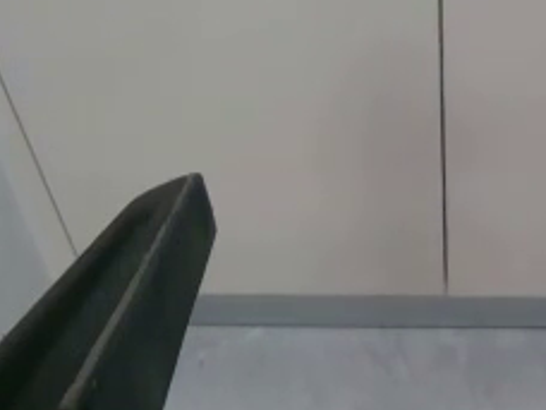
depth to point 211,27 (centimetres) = 69.2
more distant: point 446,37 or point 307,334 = point 307,334
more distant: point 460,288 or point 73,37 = point 460,288
